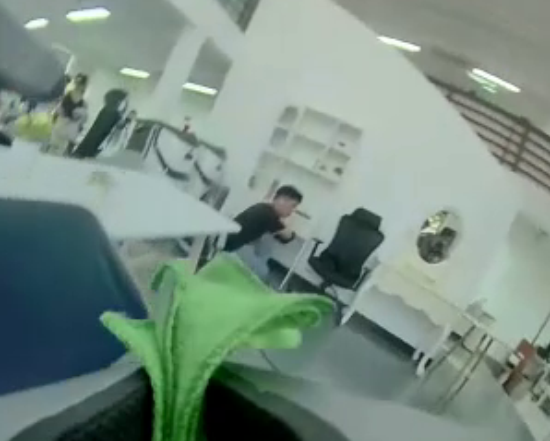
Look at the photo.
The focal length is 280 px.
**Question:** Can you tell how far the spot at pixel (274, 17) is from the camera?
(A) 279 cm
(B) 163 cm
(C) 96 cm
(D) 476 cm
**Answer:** A

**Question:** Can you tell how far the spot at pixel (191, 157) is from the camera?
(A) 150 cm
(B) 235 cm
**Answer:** B

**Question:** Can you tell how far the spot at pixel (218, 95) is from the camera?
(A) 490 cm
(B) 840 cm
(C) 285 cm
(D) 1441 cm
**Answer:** C

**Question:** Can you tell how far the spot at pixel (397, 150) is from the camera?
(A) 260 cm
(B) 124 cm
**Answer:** A

